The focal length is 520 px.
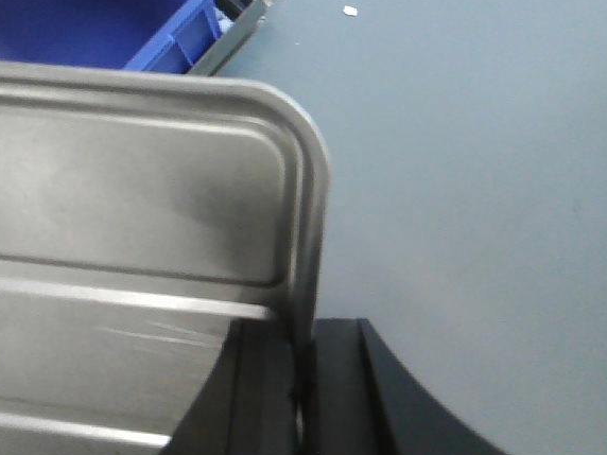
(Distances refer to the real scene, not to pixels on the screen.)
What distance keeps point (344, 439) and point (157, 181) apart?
66mm

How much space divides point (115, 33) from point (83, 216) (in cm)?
113.8

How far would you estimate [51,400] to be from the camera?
14.5cm

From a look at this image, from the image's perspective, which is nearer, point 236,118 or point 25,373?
point 236,118

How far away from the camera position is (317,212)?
110 mm

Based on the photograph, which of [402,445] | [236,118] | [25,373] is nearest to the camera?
[402,445]

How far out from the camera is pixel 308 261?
0.114m

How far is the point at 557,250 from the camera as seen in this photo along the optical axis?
0.970m

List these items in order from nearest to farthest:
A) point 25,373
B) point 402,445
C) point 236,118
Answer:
point 402,445 < point 236,118 < point 25,373

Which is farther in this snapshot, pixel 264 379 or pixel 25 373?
pixel 25 373

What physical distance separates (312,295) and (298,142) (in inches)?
1.33

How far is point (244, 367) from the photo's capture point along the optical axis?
0.093 meters

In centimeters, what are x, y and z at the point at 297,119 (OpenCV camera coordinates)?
(-0.1, -2.1, 10.2)

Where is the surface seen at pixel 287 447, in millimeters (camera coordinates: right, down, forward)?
(-2, 31, 75)

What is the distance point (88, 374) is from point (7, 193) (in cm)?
5.2

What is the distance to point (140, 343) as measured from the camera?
12.8 centimetres

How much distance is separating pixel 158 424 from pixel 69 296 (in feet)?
0.151

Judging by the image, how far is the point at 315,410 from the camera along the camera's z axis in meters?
0.086

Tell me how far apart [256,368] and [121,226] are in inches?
1.90

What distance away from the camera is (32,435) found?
0.492 ft

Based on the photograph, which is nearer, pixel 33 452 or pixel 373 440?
pixel 373 440

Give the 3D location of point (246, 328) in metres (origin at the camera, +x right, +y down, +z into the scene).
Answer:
(-0.011, 0.020, 0.106)

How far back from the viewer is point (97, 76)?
0.104 meters
